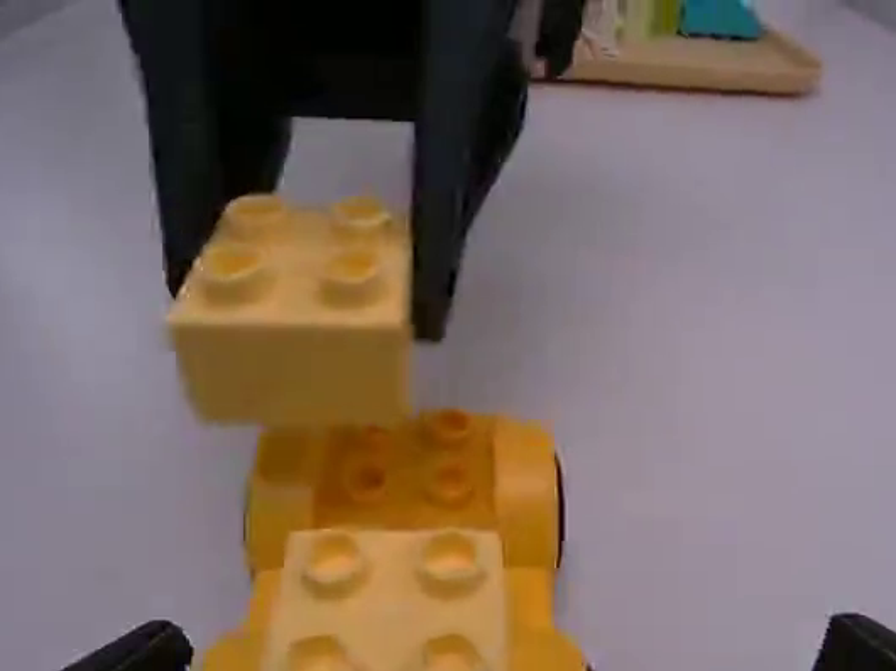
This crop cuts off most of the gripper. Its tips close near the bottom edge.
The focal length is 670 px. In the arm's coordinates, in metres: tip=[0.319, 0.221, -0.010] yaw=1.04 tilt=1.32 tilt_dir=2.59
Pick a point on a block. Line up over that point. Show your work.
Block: pixel (288, 320)
Where the gripper would land: (507, 656)
Error right in the picture ≈ -0.033 m
Error up in the picture ≈ 0.027 m
Picture right, in the arm's axes = (cos(yaw), sin(yaw)) = (cos(1.04), sin(1.04)) = (0.506, 0.862)
Picture up, in the arm's axes = (-sin(yaw), cos(yaw)) = (-0.862, 0.506)
Move = error right × picture right + error up × picture up = -0.033 × (0.506, 0.862) + 0.027 × (-0.862, 0.506) = (-0.040, -0.015) m
Target = tip + move = (0.319, 0.221) + (-0.040, -0.015) = (0.279, 0.206) m
Length of the move = √((-0.040)² + (-0.015)²) = 0.043 m
Lined up already (within 0.02 m)? 0.043 ≥ 0.02, so no
